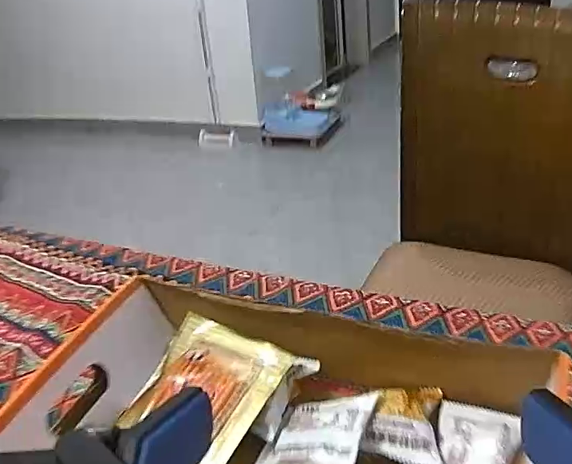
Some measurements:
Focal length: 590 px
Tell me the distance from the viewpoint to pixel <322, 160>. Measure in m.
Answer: 2.64 meters
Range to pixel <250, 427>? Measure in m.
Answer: 0.38 meters
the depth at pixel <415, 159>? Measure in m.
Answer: 1.04 meters
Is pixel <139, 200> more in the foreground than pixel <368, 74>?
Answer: Yes
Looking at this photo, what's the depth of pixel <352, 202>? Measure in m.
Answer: 2.28 meters
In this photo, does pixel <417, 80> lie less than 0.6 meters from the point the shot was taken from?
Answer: No
